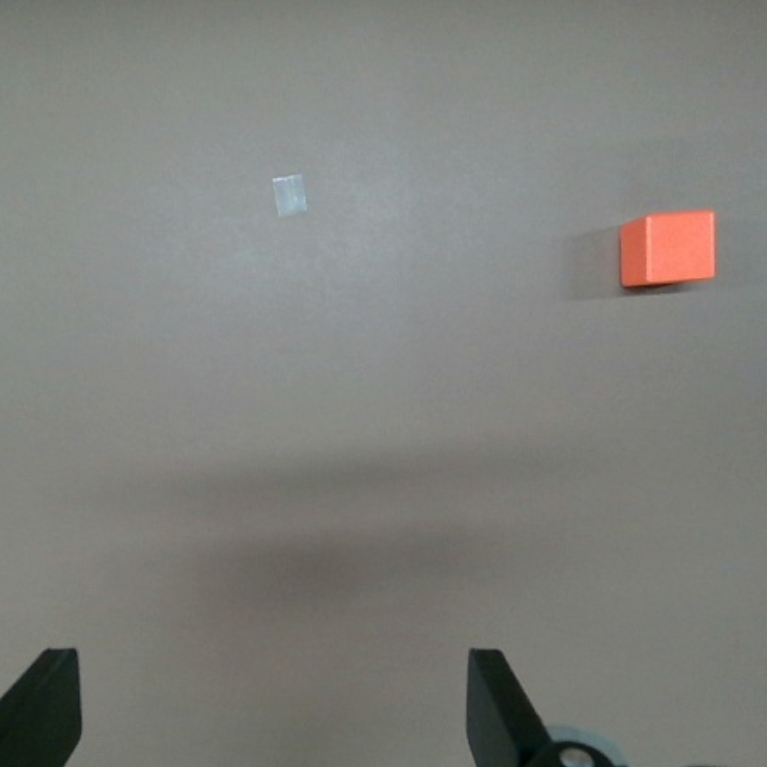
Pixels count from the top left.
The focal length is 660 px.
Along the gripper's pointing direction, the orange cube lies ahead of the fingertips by 32.4 cm.
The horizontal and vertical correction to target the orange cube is 26.5 cm right and 15.6 cm up.
